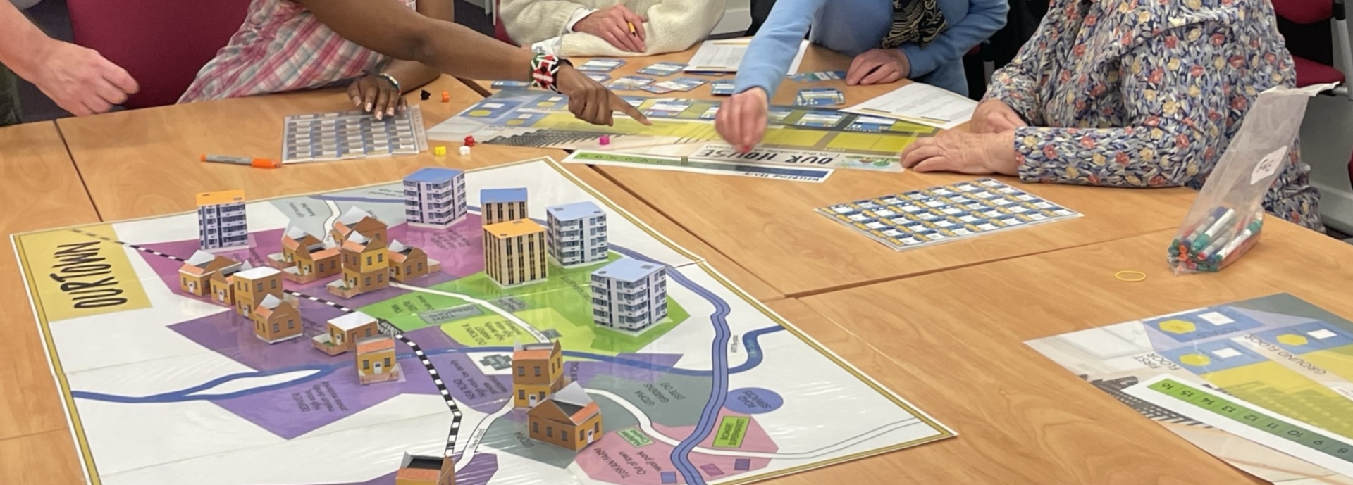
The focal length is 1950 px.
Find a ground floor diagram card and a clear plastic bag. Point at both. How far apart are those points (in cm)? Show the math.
Ground floor diagram card: pixel (945, 214), depth ≈ 241.4 cm
Clear plastic bag: pixel (1241, 184), depth ≈ 221.5 cm
Offset across the image ≈ 31.0 cm
Depth offset = 241.4 - 221.5 = 19.9 cm
Distance = sqrt(offset across the image^2 + depth offset^2) = sqrt(31.0^2 + 19.9^2) = 36.8 cm
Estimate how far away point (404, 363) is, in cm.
201.1
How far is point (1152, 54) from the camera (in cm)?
244.1
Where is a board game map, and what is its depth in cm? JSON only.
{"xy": [688, 131], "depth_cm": 279.8}
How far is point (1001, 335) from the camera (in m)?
2.074
